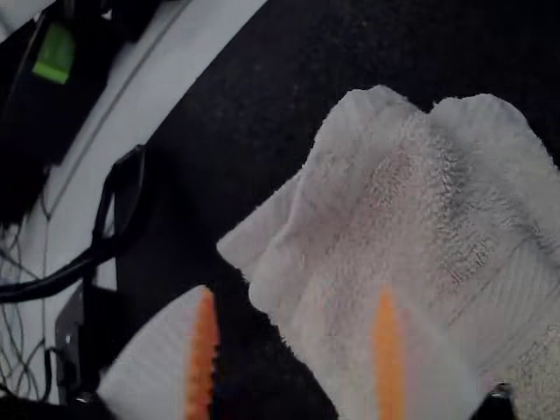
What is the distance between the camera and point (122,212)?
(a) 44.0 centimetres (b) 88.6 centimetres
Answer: (a) 44.0 centimetres
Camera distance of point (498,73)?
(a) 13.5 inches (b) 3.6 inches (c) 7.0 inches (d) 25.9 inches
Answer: (c) 7.0 inches
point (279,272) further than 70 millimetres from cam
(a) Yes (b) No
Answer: (a) Yes
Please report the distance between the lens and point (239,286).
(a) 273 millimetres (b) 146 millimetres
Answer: (a) 273 millimetres
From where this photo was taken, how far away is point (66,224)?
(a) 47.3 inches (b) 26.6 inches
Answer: (b) 26.6 inches
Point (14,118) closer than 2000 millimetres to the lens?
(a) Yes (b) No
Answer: (a) Yes
